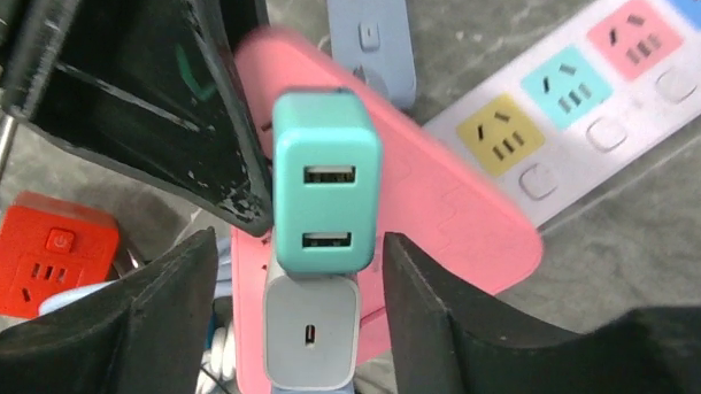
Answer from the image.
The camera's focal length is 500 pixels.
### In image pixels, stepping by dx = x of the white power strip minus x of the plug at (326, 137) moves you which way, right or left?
right

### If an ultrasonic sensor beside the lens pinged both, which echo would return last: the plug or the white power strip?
the white power strip

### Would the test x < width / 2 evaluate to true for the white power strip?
no

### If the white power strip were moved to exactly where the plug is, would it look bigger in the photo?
yes

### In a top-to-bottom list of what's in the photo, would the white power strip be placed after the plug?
no

